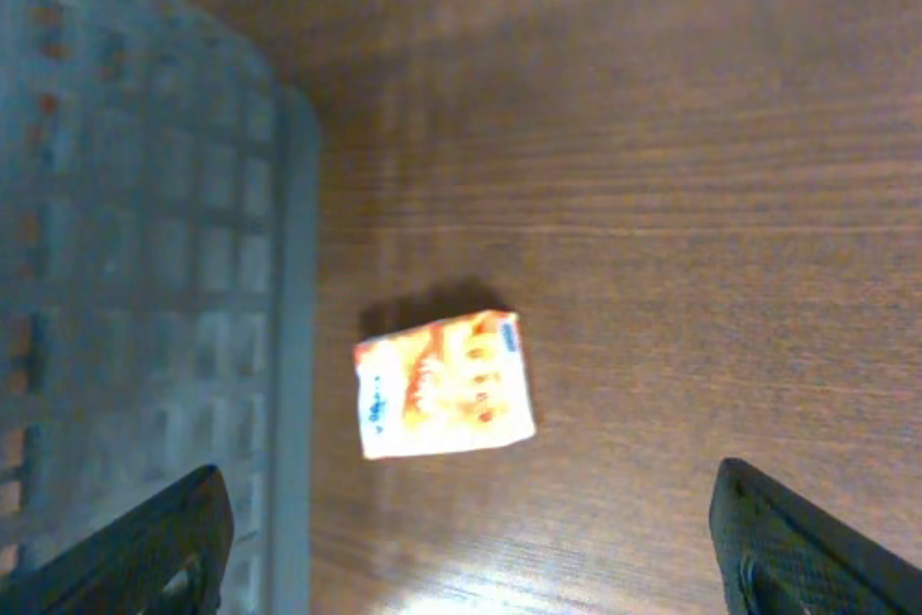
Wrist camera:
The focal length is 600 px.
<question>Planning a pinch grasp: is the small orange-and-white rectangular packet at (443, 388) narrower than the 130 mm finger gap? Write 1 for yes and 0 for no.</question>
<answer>1</answer>
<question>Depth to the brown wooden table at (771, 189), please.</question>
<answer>Roughly 211 mm.</answer>
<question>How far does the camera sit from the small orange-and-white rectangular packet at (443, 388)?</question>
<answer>Roughly 245 mm.</answer>
